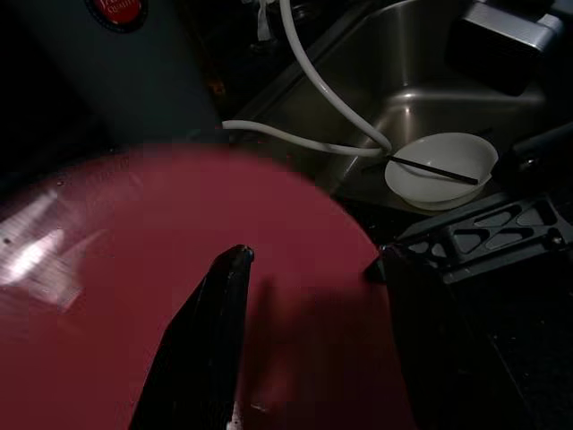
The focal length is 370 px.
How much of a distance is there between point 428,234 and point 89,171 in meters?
0.15

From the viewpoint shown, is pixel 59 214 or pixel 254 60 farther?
pixel 254 60

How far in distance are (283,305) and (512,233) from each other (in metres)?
0.09

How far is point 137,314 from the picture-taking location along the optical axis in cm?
14.7

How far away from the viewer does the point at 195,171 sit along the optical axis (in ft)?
0.58

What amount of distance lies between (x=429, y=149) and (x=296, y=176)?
445 mm

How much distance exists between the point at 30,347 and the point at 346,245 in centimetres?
13.4

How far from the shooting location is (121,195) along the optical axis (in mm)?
166

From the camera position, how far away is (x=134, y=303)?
0.489ft

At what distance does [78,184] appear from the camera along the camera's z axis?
16.3 cm

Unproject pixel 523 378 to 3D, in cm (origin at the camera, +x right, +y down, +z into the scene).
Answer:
(10.2, 7.3, 15.7)

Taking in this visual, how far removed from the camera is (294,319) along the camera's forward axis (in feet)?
0.51

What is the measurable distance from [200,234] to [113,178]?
4.8 cm

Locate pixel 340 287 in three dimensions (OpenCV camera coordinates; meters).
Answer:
(0.022, 0.033, 0.156)

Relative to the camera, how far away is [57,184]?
161 millimetres

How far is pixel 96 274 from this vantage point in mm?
151

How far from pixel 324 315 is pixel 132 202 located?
10.0 cm

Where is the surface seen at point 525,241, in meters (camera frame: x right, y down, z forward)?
(0.086, 0.011, 0.130)

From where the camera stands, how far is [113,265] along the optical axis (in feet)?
0.51

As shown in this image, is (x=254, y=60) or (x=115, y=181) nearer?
(x=115, y=181)
